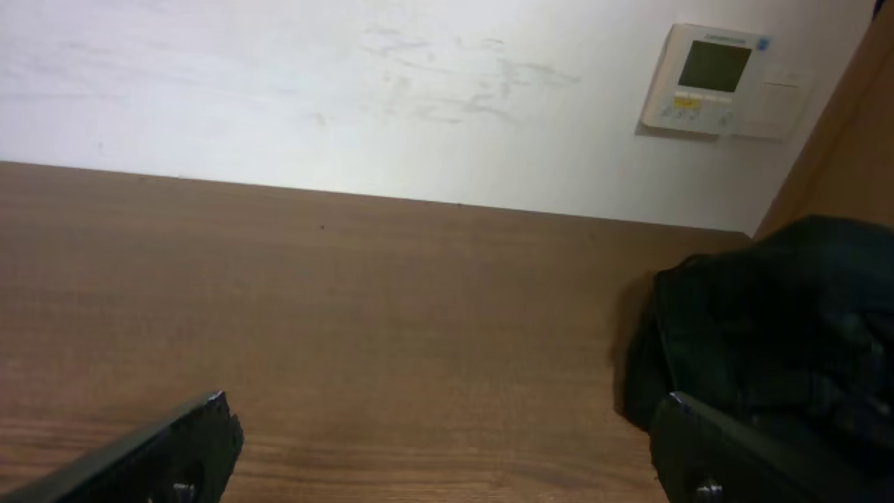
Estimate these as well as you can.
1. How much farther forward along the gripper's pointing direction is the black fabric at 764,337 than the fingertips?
188 millimeters
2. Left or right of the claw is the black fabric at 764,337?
right
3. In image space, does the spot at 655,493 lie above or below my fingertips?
below
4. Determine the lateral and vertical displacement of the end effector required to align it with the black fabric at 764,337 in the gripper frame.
222 millimeters right, 113 millimeters down
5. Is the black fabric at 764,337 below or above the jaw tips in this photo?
above
